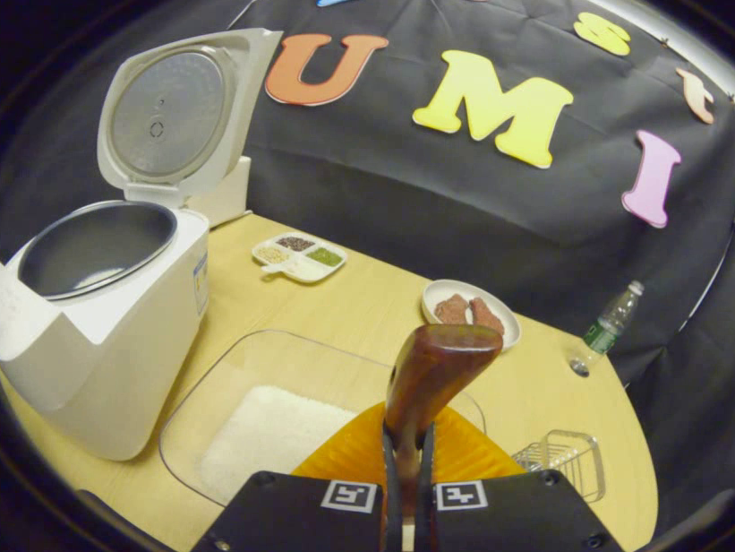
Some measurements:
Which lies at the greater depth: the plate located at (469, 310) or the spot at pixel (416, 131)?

The spot at pixel (416, 131)

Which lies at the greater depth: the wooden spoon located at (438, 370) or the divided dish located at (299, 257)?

The divided dish

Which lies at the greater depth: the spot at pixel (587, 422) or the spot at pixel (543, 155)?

The spot at pixel (543, 155)

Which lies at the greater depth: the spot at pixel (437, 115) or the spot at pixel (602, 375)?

The spot at pixel (437, 115)

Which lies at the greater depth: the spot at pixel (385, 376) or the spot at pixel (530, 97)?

The spot at pixel (530, 97)

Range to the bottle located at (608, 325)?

About 369 millimetres

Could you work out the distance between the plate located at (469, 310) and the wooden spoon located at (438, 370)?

About 469 millimetres

